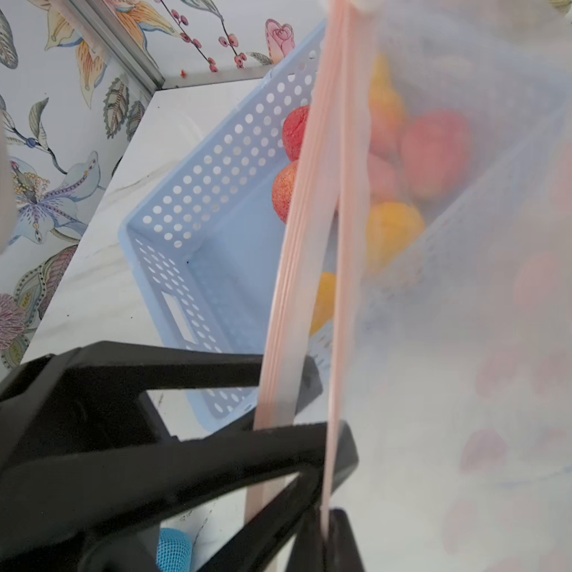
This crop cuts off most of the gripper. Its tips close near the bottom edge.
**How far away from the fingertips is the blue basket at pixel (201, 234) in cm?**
39.3 centimetres

